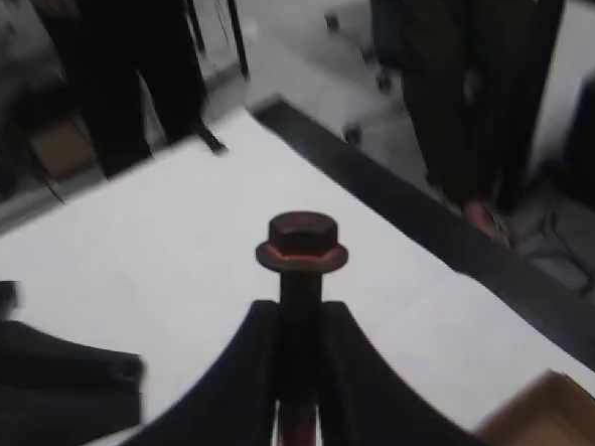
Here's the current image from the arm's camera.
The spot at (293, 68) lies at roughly 85 inches from the camera.
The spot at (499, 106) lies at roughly 51 inches from the camera.
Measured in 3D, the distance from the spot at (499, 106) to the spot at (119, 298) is 44 inches.
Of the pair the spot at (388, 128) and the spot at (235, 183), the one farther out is the spot at (388, 128).
